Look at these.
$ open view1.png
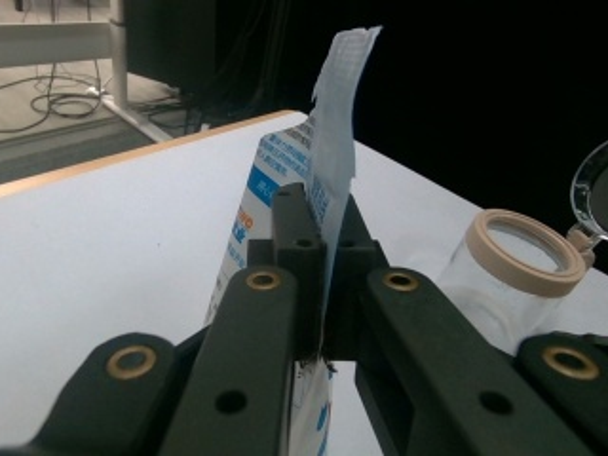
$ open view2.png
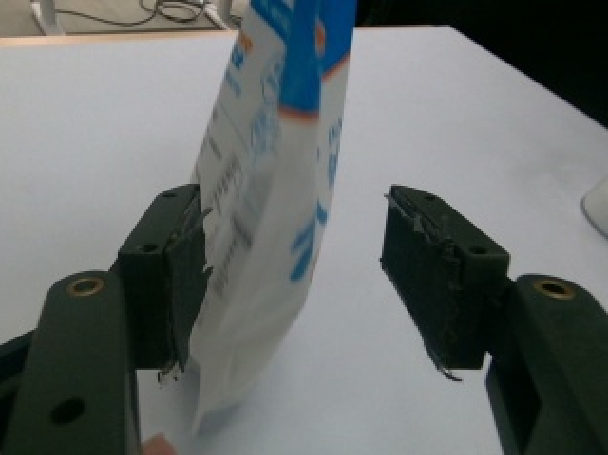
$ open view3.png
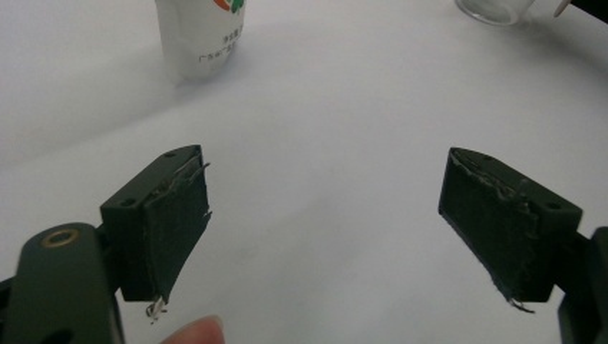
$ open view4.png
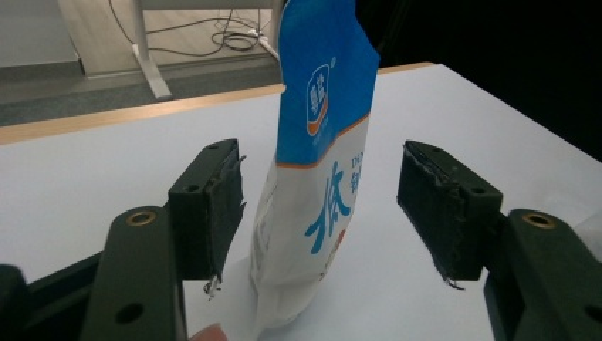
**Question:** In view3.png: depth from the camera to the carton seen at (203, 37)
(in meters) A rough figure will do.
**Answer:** Approx. 0.20 metres.

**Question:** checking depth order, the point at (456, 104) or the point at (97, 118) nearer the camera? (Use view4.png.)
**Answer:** The point at (97, 118).

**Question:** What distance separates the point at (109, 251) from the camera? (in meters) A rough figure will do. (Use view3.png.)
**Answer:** Approx. 0.07 metres.

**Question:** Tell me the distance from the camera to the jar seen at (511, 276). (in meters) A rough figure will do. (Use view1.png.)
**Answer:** Approx. 0.28 metres.

